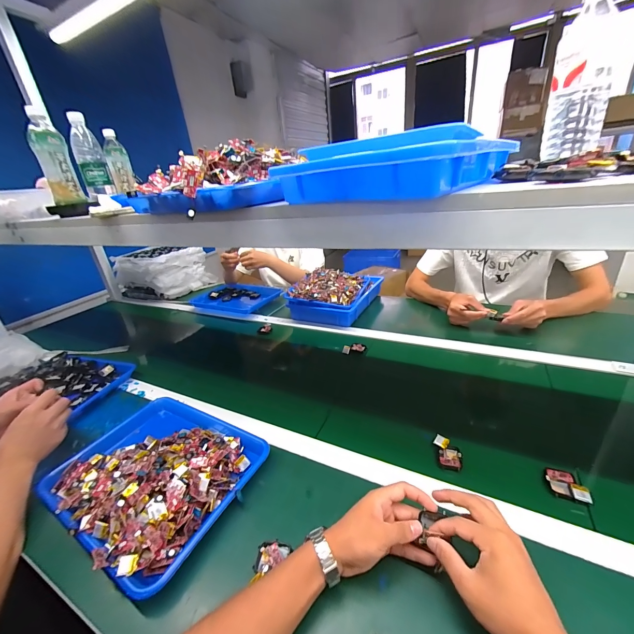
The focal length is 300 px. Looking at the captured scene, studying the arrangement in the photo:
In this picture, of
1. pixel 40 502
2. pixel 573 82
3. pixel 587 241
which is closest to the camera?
pixel 587 241

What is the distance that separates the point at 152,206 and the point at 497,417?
114.2cm

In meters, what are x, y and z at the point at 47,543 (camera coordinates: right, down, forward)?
(-0.412, 0.346, 0.454)

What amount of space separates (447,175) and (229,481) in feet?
1.685

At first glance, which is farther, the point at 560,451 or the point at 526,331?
the point at 560,451

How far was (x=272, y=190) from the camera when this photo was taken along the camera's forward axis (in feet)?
1.374

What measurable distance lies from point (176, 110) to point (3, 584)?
243.0 centimetres

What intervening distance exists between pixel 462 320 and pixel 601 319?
1.365 ft

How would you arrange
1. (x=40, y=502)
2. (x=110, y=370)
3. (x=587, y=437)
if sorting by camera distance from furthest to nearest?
(x=587, y=437), (x=110, y=370), (x=40, y=502)

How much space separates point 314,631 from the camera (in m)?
0.322

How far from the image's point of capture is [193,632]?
0.289 meters

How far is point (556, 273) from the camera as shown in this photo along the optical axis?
3.220 feet

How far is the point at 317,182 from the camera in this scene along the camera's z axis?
1.107 feet

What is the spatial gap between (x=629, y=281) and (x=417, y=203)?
2.541m

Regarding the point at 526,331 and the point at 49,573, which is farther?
the point at 526,331

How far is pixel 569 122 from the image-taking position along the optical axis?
1.423ft

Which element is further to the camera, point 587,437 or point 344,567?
point 587,437

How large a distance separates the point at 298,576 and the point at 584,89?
2.369 ft

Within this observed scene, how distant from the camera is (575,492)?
1.350 ft

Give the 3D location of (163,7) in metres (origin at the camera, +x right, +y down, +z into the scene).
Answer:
(-0.877, -1.773, 1.700)

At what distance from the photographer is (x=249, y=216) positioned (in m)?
0.400

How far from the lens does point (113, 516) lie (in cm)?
40.9

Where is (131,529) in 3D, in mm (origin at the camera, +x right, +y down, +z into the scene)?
(-250, 287, 400)
